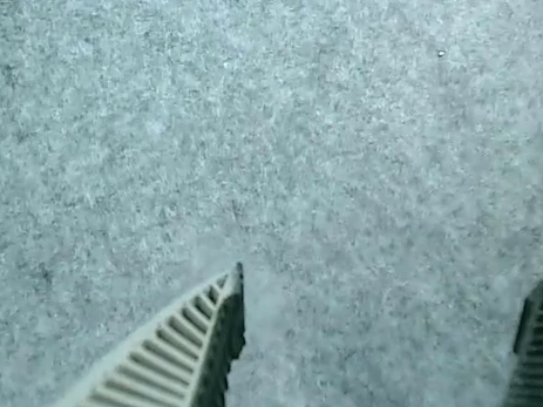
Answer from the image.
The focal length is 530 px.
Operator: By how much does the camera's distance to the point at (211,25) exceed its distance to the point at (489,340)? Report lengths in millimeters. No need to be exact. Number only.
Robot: 50
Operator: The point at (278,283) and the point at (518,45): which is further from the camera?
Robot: point at (518,45)
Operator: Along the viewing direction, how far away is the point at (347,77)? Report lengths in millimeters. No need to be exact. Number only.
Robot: 233
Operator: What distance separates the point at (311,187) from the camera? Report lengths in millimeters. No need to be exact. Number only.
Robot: 216
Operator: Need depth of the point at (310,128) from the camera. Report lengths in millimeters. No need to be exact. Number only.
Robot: 225
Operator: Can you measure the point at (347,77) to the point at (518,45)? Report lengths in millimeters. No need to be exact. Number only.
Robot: 81
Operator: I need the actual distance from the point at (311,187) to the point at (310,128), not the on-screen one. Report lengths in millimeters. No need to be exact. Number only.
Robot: 27
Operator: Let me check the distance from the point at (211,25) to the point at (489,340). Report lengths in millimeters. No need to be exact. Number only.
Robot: 178
